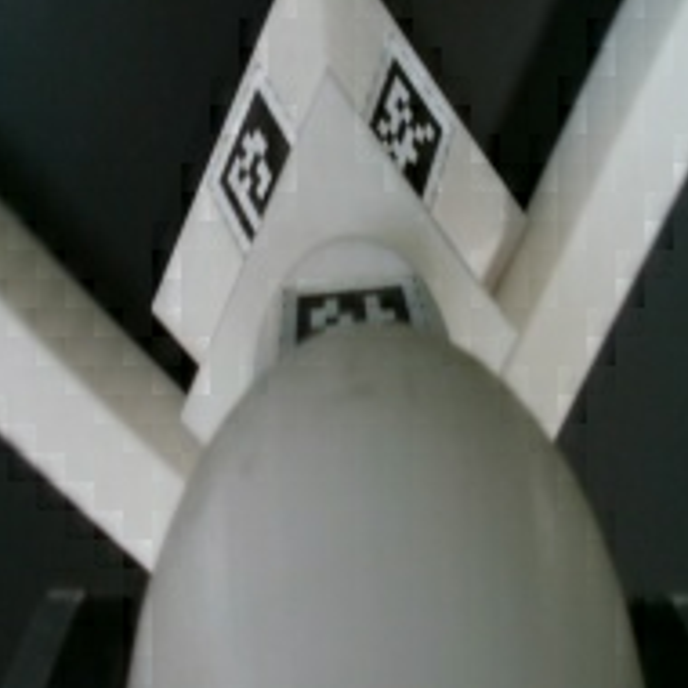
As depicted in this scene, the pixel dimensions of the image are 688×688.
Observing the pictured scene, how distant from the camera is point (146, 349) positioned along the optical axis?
0.19 metres

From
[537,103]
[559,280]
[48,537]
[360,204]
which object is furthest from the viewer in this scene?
[48,537]

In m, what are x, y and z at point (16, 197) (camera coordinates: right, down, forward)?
(-0.104, -0.026, 0.181)

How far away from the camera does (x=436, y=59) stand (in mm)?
180

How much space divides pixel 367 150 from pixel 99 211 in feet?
0.34

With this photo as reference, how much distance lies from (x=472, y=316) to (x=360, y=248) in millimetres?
28

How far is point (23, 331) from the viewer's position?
0.520 feet

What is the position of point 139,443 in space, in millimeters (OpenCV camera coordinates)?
(-60, 16, 168)

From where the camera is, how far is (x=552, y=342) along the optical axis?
0.17 metres

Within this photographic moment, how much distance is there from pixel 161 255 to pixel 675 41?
15.4 centimetres

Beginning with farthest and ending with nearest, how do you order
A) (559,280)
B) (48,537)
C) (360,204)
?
(48,537), (559,280), (360,204)

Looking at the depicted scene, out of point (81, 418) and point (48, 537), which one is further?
point (48, 537)

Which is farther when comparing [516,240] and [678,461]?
[678,461]

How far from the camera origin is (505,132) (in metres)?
0.18

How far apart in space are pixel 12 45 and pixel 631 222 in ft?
0.60

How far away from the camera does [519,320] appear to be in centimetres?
16.8

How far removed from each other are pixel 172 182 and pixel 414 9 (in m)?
0.08

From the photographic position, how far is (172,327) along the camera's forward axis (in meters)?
0.19

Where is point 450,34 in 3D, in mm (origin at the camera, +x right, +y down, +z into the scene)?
(33, -54, 178)

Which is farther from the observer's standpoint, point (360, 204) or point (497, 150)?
point (497, 150)

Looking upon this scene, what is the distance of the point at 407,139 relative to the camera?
0.17 meters

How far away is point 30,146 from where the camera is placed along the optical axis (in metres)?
0.18

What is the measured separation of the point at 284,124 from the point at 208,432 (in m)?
0.06
